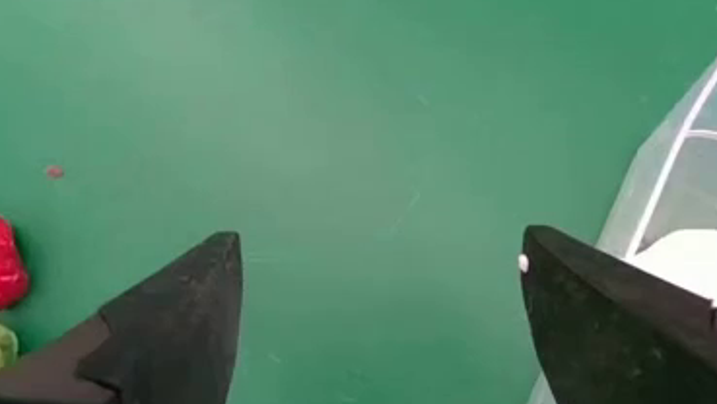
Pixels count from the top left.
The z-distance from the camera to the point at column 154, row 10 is 24.6 cm.
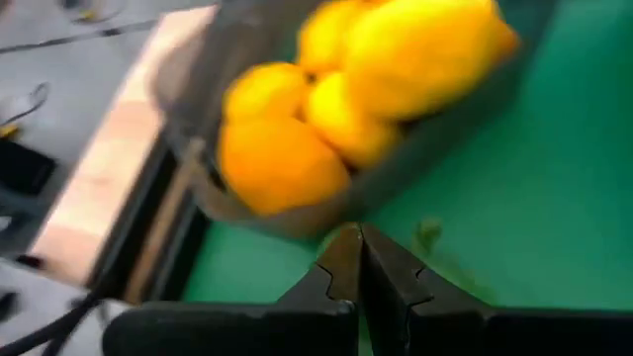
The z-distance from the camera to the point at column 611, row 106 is 18.5 cm.
